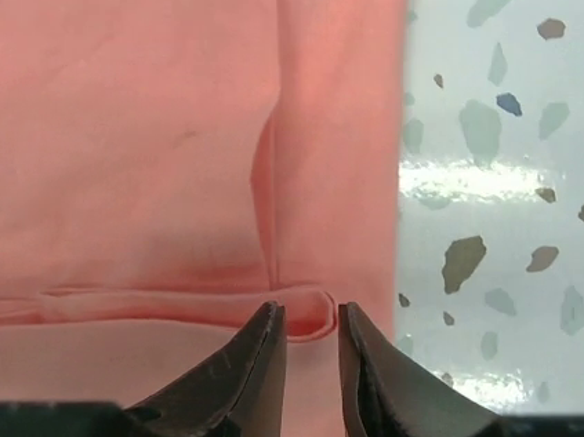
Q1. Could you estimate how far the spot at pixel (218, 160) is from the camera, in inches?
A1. ~7.7 inches

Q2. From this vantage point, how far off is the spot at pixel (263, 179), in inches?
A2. ~7.7 inches

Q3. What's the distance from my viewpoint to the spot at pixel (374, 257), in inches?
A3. ~8.0 inches

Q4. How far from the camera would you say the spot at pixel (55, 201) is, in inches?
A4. ~7.8 inches

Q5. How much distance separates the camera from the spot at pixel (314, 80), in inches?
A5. ~7.8 inches

